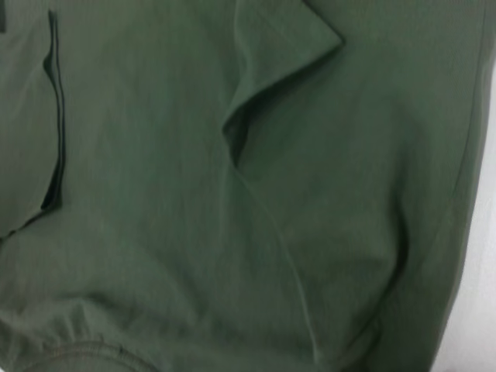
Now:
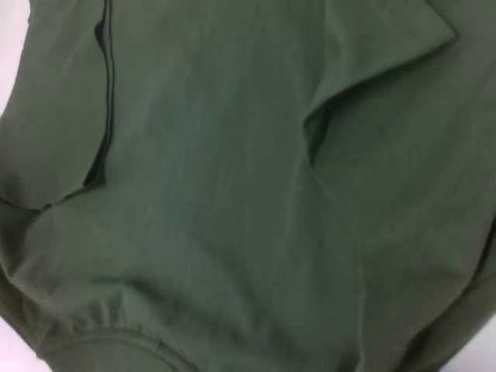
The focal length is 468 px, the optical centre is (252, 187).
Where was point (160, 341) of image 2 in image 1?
[120, 348]
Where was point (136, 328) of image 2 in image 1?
[97, 337]
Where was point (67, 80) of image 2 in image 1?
[22, 113]
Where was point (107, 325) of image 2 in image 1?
[72, 338]
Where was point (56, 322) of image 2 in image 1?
[26, 342]
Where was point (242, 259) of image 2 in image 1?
[185, 260]
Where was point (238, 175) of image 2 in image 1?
[176, 184]
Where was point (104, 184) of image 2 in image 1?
[61, 207]
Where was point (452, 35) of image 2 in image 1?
[339, 41]
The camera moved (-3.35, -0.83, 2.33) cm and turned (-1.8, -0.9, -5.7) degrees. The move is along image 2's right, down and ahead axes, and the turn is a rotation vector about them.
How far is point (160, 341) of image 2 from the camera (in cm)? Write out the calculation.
Same point in image 1: (120, 348)
Lens distortion: small
Corrected for the turn = (120, 348) rotated by (1.8, 0.9, 5.7) degrees = (115, 318)
Disparity in x = 115 − 160 = -45 px
Pixels from centre = 115 − 252 = -137 px
Depth = (focal length × move right − pixels from centre × move ahead) ÷ disparity = (468 × (-3.35) − (-137) × 2.33) ÷ (-45) = (-1567.8 − (-319.21)) ÷ (-45) = -1248.59 ÷ (-45) = 27.7 cm
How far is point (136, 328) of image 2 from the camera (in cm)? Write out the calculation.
Same point in image 1: (97, 337)
Lens distortion: small
Corrected for the turn = (97, 337) rotated by (1.8, 0.9, 5.7) degrees = (93, 305)
Disparity in x = 93 − 136 = -43 px
Pixels from centre = 93 − 252 = -159 px
Depth = (focal length × move right − pixels from centre × move ahead) ÷ disparity = (468 × (-3.35) − (-159) × 2.33) ÷ (-43) = (-1567.8 − (-370.47)) ÷ (-43) = -1197.33 ÷ (-43) = 27.8 cm
